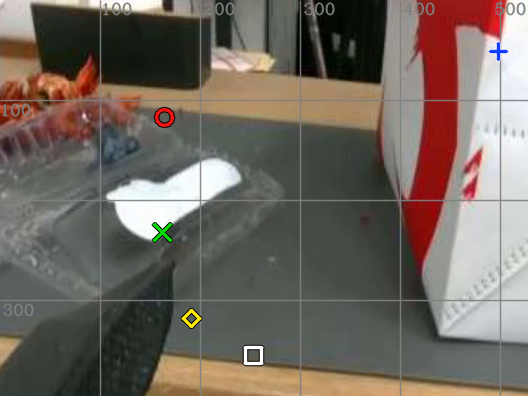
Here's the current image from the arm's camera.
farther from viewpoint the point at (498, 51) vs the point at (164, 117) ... point at (164, 117)
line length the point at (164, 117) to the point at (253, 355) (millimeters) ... 408
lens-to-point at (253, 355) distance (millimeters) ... 274
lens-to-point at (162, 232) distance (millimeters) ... 382
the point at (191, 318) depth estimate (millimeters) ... 303
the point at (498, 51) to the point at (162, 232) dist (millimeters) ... 251
